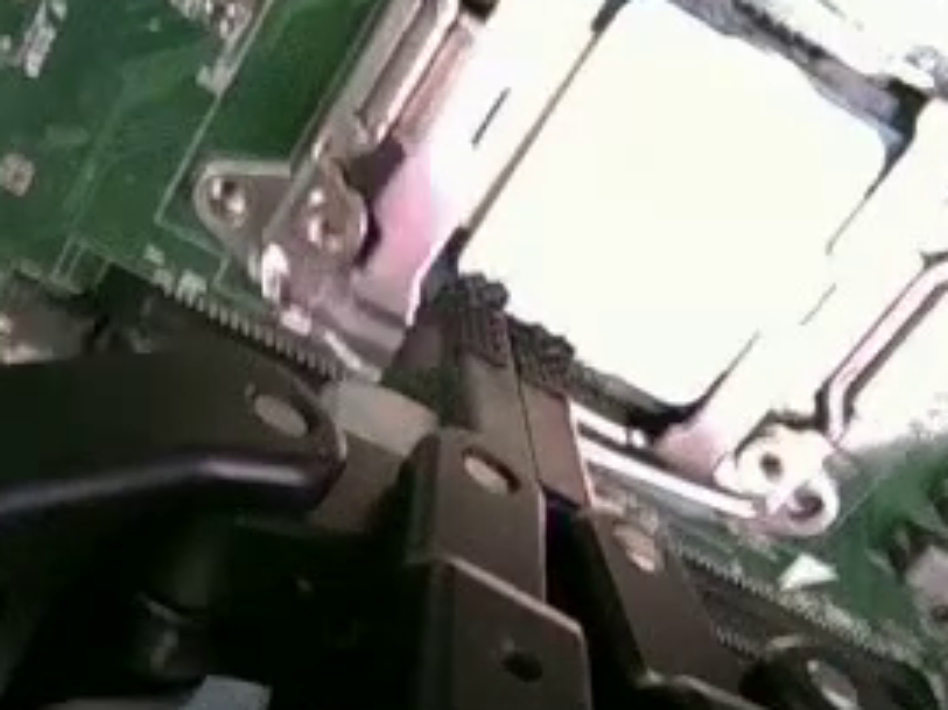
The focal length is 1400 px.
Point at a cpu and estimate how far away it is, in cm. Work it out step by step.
Pixel: (690, 180)
Opposite edges: (582, 353), (780, 56)
Span in pixels = sqrt((780 - 582)^2 + (353 - 56)^2) = 357 px
Actual span ≈ 4.3 cm
Depth = focal length * actual span / span in pixels = 1400 * 4.3 / 357 = 16.9 cm
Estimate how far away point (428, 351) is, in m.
0.150
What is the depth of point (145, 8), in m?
0.168
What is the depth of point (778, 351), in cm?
18.3
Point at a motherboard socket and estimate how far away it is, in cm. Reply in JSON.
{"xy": [411, 61], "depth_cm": 16.4}
